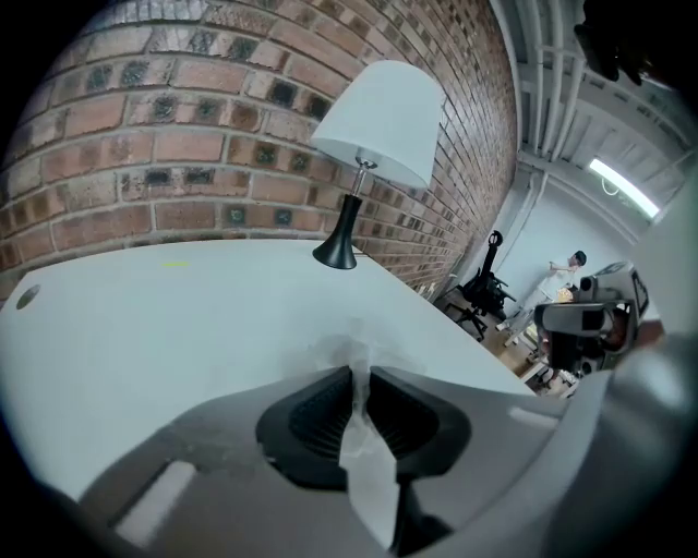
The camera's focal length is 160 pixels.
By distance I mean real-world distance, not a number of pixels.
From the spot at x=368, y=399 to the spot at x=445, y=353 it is 7 inches.
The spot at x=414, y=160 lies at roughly 7 inches from the camera.
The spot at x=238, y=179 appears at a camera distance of 9 inches.
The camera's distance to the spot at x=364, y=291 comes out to 11 inches.
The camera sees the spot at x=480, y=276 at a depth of 62 inches.
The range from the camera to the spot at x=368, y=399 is 4 inches.
